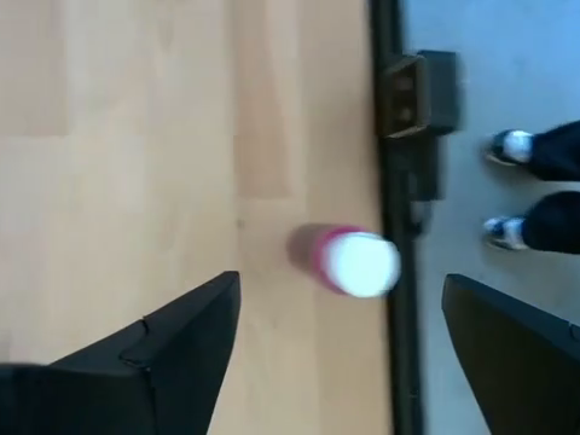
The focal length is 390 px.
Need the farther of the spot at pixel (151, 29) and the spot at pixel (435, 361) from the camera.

The spot at pixel (435, 361) is more distant.

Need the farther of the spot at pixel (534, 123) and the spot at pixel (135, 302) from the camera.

The spot at pixel (534, 123) is more distant.

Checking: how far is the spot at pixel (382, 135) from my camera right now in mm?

About 264 millimeters from the camera.

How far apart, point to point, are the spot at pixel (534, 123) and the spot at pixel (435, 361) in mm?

Roughly 831 millimeters.

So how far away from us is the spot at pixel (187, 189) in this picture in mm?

I'd estimate 246 millimeters.

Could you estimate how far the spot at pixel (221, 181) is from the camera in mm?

Roughly 250 millimeters.

